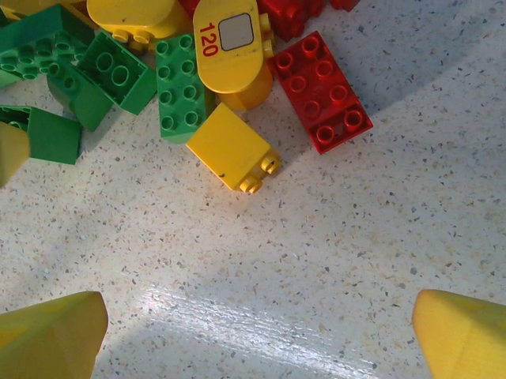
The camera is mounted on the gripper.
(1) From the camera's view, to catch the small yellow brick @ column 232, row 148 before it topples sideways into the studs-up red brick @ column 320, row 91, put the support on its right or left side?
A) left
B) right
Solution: B
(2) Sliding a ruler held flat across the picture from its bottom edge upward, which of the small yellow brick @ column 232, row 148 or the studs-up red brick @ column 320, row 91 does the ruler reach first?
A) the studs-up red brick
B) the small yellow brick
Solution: B
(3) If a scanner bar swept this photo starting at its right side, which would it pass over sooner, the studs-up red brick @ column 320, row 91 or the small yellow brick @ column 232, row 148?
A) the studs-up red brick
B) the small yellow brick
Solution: A
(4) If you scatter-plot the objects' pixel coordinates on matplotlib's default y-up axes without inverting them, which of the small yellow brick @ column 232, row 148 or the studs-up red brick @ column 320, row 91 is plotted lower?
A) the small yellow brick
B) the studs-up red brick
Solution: B
